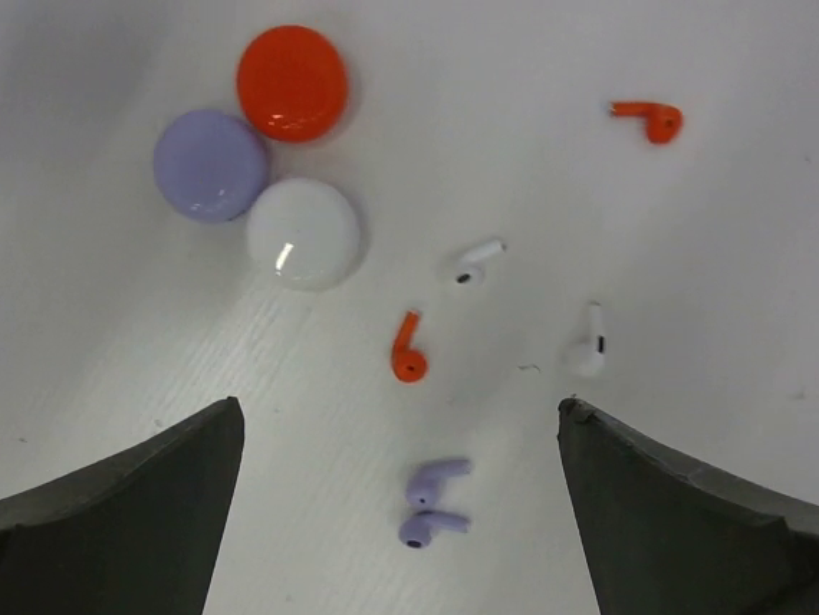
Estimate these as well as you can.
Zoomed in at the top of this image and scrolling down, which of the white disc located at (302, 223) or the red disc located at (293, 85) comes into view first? the red disc
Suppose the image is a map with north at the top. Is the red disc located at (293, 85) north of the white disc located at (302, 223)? yes
